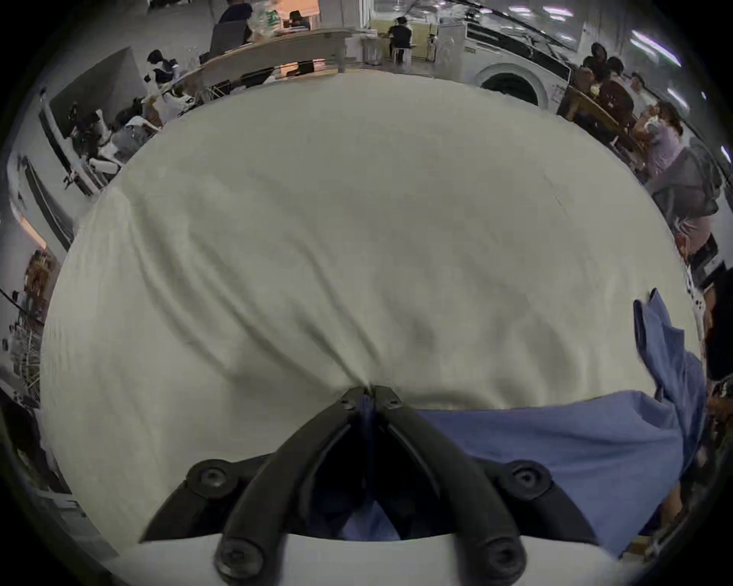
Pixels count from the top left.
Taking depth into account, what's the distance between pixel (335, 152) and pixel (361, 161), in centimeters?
Approximately 3.1 centimeters.
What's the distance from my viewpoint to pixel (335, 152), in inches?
I'd say 6.9 inches.
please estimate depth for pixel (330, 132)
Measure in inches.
Approximately 7.8 inches.
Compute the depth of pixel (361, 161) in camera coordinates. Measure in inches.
Close to 6.6 inches.
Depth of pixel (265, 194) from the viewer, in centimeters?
The camera is 15.4 centimeters from pixel (265, 194).
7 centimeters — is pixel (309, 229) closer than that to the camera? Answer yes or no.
no
